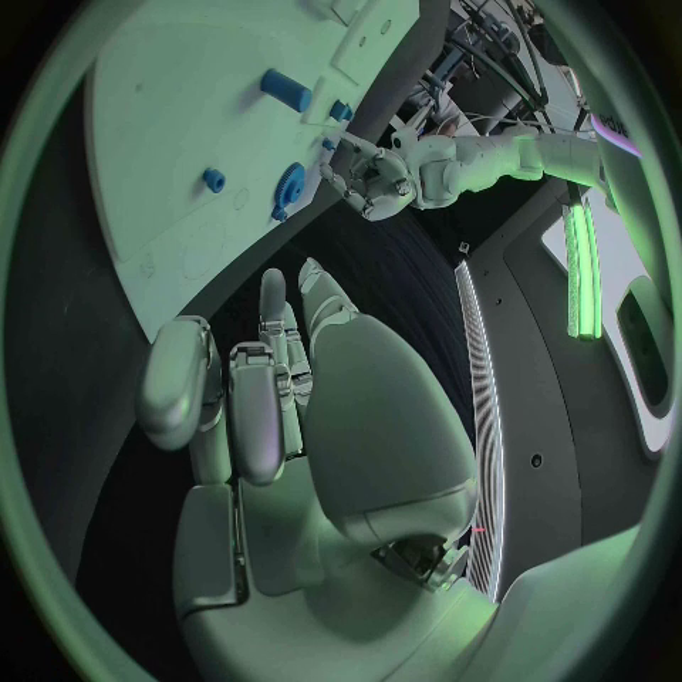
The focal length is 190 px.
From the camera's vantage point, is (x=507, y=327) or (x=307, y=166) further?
(x=507, y=327)

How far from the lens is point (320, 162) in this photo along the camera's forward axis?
1.015ft

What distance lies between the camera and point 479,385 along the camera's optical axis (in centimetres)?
178.8

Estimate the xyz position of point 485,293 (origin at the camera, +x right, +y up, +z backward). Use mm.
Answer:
(2127, 531, -2211)

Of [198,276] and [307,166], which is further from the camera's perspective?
[307,166]

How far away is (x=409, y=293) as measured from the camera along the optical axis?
4.783ft

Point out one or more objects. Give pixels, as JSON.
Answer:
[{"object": "board", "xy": [171, 128]}]

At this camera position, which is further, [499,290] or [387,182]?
[499,290]

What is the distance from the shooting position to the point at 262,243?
0.33 m

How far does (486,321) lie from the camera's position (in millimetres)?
2042

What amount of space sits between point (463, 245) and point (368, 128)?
3.12m

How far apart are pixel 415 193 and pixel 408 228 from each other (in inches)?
80.86

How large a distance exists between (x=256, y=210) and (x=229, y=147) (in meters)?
0.12

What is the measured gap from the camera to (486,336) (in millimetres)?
1970

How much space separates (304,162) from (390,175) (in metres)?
0.14

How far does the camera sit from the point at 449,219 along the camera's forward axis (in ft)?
7.95

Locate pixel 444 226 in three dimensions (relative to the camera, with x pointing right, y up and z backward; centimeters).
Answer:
(167.0, 140.0, -248.7)

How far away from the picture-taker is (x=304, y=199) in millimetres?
371
